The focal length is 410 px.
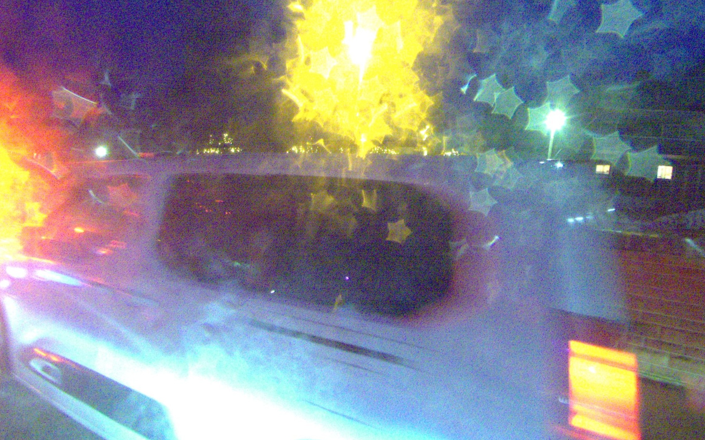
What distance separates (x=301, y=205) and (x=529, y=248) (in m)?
0.91

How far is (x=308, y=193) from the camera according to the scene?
5.46 ft

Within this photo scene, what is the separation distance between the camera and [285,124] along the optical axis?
1.85 m

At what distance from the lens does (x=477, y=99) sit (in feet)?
4.40

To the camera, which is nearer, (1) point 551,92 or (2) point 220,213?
(1) point 551,92

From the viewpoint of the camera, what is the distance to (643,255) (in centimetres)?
112

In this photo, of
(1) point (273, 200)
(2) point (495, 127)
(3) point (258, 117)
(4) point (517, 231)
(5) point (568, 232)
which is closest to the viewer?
(4) point (517, 231)

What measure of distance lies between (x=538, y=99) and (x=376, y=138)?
61 centimetres

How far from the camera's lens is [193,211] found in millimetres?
2001

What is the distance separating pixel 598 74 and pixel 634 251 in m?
0.50

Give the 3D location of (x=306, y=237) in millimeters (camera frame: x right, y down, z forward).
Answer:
(-181, 65, 1562)

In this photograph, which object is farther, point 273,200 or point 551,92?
point 273,200

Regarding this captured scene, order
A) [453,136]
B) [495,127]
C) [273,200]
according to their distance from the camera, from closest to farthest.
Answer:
[495,127] < [453,136] < [273,200]

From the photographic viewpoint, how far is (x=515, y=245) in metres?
1.16

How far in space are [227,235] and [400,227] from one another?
922 mm

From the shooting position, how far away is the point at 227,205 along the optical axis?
6.15 feet

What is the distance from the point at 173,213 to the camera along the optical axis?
206 centimetres

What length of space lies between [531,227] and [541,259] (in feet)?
0.30

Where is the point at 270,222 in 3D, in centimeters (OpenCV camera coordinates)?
(-35, 1, 170)

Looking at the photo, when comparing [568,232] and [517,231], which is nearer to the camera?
[517,231]

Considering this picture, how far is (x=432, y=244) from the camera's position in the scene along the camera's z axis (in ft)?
4.43

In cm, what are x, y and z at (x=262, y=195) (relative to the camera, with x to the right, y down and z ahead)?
(-41, -10, 181)

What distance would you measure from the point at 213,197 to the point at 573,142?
4.95ft
